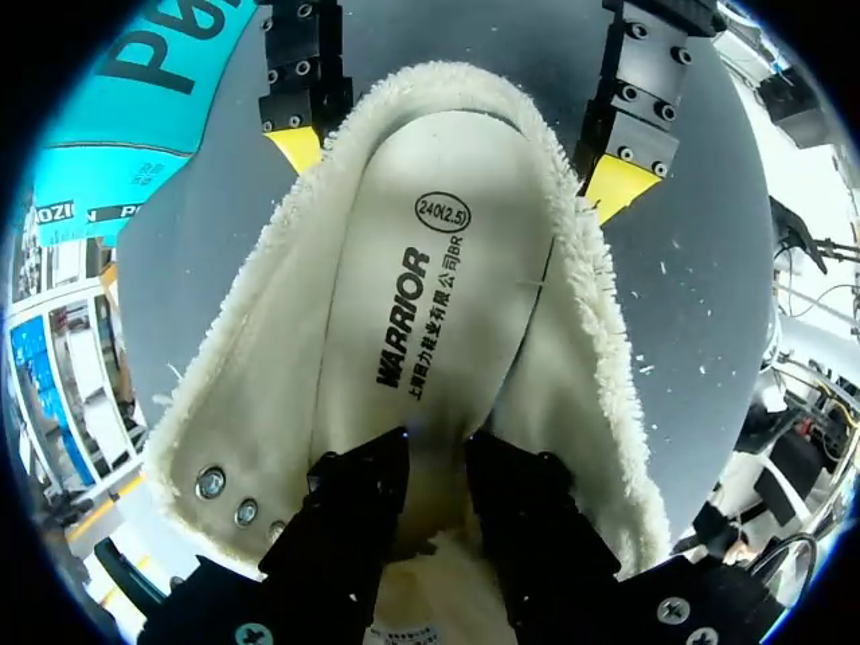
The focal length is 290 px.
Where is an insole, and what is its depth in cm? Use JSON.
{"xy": [449, 241], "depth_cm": 8.5}
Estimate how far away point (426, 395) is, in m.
0.100
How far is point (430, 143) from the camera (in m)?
0.071
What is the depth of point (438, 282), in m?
0.089
